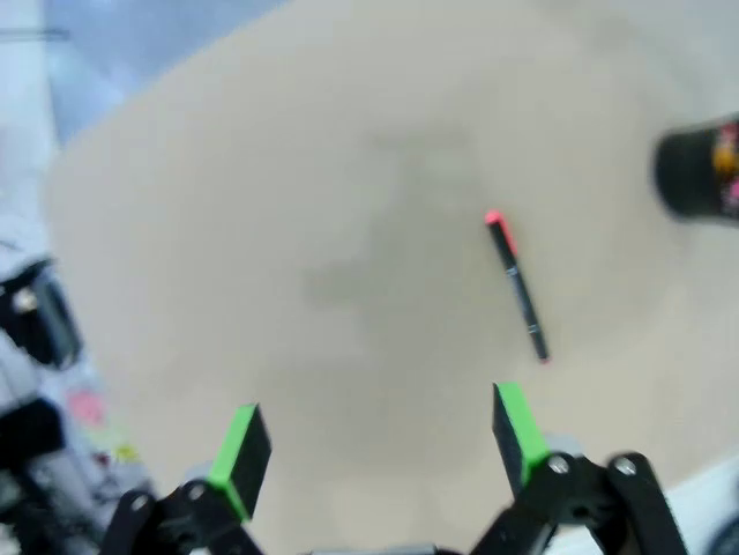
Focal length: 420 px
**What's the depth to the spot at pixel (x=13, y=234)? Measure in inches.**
58.9 in.

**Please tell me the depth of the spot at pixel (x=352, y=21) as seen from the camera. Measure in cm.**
31.2 cm.

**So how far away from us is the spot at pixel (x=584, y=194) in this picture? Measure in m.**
0.314 m.

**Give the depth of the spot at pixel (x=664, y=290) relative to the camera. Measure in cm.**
31.8 cm.

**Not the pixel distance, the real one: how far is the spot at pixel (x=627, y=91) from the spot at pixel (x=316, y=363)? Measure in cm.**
37.1 cm.

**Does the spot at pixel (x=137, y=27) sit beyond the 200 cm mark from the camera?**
No.

